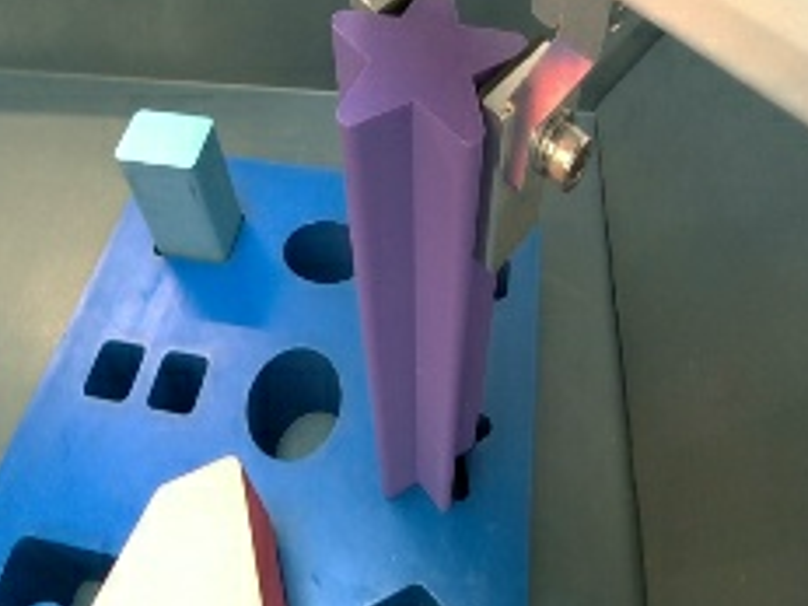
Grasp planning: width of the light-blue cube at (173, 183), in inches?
around 1.6 inches

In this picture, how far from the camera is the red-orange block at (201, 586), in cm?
around 16.3 centimetres

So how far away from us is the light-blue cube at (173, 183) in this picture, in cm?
around 25.2 centimetres

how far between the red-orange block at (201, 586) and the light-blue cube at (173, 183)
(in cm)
around 14.6 centimetres

